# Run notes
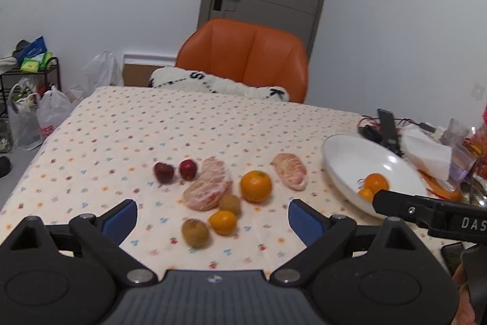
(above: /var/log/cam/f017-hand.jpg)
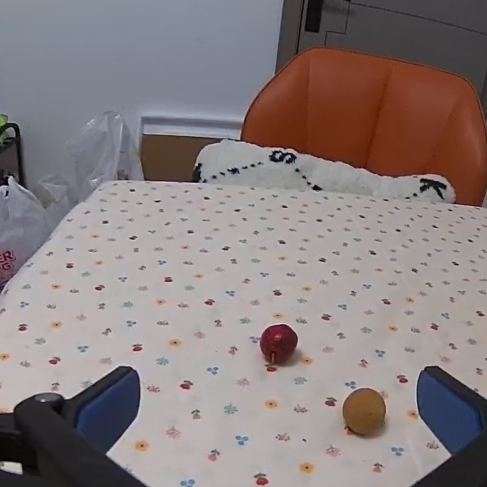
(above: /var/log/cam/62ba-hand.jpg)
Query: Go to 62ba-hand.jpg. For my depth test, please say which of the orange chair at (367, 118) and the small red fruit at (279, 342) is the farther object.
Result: orange chair
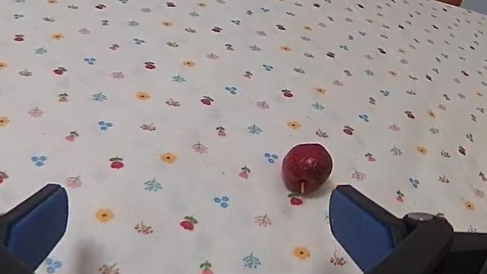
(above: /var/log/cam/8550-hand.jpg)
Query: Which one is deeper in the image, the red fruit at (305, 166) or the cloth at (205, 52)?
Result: cloth
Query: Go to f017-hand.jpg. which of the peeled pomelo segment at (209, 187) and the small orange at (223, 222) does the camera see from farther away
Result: peeled pomelo segment
